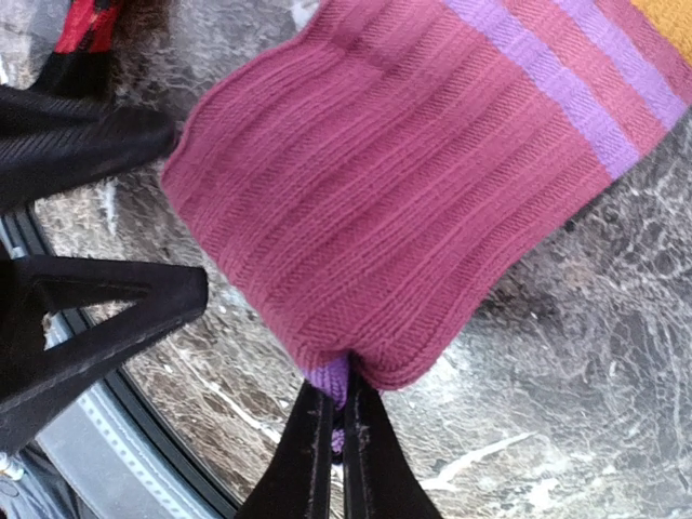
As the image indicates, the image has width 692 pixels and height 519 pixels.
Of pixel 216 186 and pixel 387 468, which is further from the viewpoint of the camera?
pixel 216 186

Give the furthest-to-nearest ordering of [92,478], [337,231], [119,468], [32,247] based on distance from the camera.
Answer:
[92,478], [119,468], [32,247], [337,231]

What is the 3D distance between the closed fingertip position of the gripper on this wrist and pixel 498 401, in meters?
0.063

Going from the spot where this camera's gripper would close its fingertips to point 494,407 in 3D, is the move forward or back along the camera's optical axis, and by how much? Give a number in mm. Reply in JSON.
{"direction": "forward", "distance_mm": 30}

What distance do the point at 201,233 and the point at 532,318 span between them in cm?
9.3

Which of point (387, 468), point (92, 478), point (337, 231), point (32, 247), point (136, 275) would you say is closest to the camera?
point (387, 468)

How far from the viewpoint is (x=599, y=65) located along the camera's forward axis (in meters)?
0.064

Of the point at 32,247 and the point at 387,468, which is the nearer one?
the point at 387,468

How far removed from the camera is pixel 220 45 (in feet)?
0.356

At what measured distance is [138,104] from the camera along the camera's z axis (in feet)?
0.425

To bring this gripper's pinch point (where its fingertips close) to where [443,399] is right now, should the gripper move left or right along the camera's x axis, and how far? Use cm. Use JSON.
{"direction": "right", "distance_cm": 3.6}

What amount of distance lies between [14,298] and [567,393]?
176 mm

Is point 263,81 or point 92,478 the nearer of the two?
point 263,81

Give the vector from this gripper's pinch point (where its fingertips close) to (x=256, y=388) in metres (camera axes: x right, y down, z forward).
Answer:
(-0.035, 0.025, 0.071)

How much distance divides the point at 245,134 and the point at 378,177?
0.031 m

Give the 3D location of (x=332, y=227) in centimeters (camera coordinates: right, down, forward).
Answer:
(-0.1, -0.6, 7.3)

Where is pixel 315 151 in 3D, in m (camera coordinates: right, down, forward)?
(-0.004, -0.023, 0.076)

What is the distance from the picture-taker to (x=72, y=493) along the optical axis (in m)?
0.616

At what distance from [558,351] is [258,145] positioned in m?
0.102

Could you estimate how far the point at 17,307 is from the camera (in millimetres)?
82

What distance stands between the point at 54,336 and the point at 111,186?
16.5 centimetres

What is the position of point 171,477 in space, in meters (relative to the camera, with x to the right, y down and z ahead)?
(-0.121, 0.160, 0.224)

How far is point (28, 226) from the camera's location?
0.675 feet

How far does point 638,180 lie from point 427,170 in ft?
0.200

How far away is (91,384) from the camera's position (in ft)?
0.250

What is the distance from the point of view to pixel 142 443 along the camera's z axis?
224 mm

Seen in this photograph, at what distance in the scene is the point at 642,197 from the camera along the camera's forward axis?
75 mm
